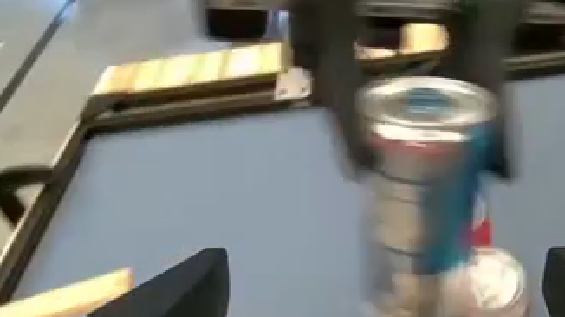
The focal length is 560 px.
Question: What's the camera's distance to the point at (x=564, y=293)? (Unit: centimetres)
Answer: 9.4 centimetres.

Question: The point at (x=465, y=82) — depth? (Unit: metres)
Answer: 0.253 metres.

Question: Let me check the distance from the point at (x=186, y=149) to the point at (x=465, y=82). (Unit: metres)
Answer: 0.607 metres.

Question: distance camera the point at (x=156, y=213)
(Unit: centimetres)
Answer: 72.7 centimetres.

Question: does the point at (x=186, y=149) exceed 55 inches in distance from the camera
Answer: No.

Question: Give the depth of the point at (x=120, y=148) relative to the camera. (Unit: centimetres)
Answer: 85.8 centimetres.

